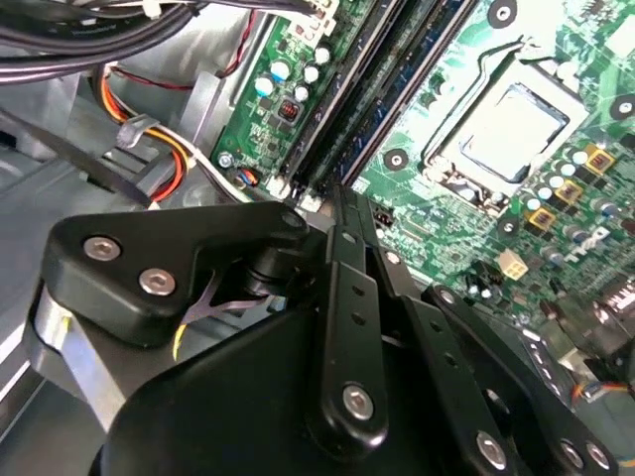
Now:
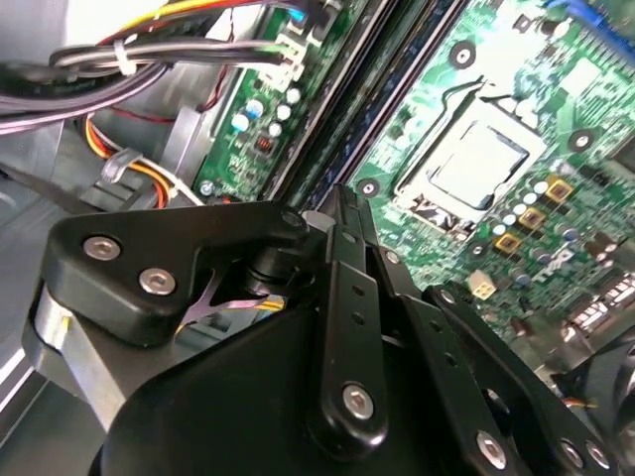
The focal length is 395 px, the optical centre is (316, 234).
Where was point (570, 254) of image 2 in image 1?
[605, 232]
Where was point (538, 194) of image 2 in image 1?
[576, 166]
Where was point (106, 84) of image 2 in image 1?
[128, 28]
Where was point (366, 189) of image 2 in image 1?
[394, 161]
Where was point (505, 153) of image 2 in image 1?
[543, 120]
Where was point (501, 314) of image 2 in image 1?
[530, 297]
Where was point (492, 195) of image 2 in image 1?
[528, 167]
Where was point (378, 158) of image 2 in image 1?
[408, 126]
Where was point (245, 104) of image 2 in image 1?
[269, 67]
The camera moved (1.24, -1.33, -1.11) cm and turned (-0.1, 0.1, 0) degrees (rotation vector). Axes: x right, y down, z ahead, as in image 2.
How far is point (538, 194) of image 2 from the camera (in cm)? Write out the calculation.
In image 1: (576, 166)
Lens distortion: small
Without the rotation = (576, 166) rotated by (0.1, -0.1, 0) degrees = (575, 165)
Parallax in x = 575 - 538 = 37 px
Pixels from centre = 575 - 316 = 259 px
Depth = (focal length · move right - pixels from centre · move ahead) / parallax = (395 · 1.24 - 259 · (-1.11)) / 37 = (489.8 - (-287.49)) / 37 = 777.29 / 37 = 21.0 cm
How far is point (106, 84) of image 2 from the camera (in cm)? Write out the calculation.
In image 1: (128, 28)
Lens distortion: small
Without the rotation = (128, 28) rotated by (0.1, -0.1, 0) degrees = (127, 27)
Parallax in y = 27 - 84 = -57 px
Pixels from centre = 27 - 234 = -207 px
Depth = (focal length · move down - pixels from centre · move ahead) / parallax = (395 · (-1.33) - (-207) · (-1.11)) / (-57) = (-525.35 - 229.77) / (-57) = -755.12 / (-57) = 13.2 cm
